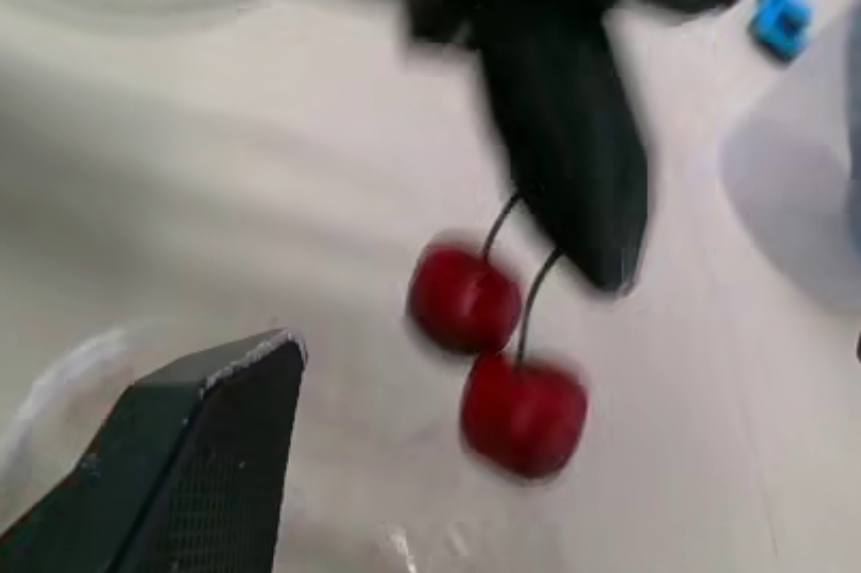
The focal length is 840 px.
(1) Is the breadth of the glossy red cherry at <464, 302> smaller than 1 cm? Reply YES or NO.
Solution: NO.
